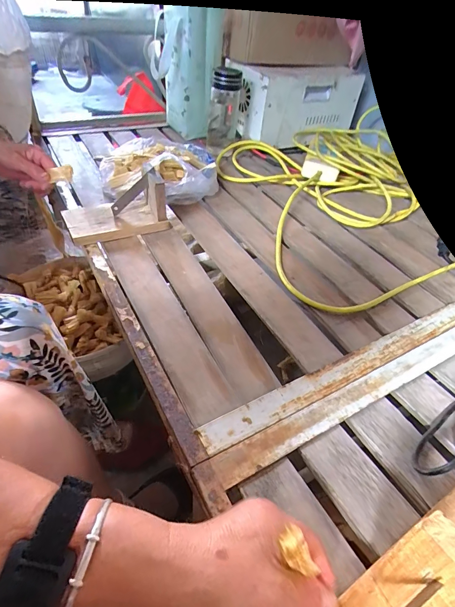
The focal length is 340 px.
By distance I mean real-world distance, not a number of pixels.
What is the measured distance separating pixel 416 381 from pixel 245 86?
0.782 m

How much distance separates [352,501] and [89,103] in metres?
1.981

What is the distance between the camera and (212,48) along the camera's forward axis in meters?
0.823

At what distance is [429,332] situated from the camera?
19.23 inches

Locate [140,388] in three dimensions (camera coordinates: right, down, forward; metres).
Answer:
(-0.178, 0.173, 0.700)

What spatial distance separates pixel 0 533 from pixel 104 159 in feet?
2.298

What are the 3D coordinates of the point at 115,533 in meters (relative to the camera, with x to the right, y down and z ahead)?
(-0.068, 0.140, 0.209)

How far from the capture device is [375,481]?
13.10 inches

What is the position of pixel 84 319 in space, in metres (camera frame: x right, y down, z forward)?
(-0.231, 0.026, 0.553)

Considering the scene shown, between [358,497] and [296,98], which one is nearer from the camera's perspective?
[358,497]

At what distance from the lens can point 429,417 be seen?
390 millimetres

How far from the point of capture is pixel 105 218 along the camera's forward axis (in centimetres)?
57.1

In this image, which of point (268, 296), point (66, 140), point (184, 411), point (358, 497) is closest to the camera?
point (358, 497)

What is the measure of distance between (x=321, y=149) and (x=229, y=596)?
0.825m

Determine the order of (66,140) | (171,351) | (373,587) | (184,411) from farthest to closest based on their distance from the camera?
(66,140)
(171,351)
(184,411)
(373,587)

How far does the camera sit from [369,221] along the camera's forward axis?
2.185 feet

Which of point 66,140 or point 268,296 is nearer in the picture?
point 268,296

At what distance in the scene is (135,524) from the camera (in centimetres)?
21.6

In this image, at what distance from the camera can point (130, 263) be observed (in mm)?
531

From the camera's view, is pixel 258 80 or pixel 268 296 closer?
pixel 268 296

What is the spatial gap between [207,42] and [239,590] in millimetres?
979

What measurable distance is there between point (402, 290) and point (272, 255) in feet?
0.708

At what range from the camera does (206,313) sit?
0.492 metres
